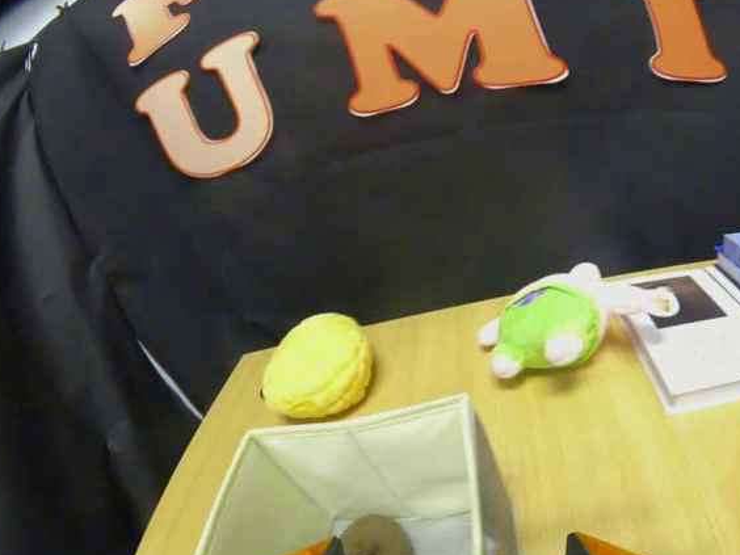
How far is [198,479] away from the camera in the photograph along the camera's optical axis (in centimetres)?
56.3

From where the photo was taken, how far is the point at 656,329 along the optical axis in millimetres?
437

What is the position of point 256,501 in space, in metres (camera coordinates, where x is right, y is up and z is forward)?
(-0.100, -0.196, 0.292)

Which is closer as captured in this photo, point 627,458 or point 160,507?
point 627,458

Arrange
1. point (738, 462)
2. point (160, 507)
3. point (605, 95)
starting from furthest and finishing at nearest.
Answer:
point (605, 95) → point (160, 507) → point (738, 462)

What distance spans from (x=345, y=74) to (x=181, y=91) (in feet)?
1.106

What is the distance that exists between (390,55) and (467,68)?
0.414 feet

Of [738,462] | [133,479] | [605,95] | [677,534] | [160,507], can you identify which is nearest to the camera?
[677,534]

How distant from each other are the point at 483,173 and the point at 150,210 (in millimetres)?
684

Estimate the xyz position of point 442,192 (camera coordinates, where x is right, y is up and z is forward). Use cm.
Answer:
(11.8, 17.1, 72.4)

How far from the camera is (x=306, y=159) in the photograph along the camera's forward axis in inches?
29.31

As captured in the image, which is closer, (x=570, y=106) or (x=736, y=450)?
(x=736, y=450)

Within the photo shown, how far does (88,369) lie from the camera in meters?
0.830

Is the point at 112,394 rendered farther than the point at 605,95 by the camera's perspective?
Yes

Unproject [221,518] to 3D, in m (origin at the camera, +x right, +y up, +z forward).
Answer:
(-0.117, -0.186, 0.249)

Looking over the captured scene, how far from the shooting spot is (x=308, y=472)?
339 millimetres

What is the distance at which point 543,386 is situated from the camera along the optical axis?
0.470 meters

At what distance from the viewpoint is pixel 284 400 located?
1.779ft

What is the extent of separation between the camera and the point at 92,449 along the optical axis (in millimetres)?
769

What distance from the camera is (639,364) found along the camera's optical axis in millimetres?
438

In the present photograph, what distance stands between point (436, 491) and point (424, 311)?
1.763 feet

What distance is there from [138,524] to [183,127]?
39.81 inches

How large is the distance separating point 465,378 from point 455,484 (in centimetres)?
24.4
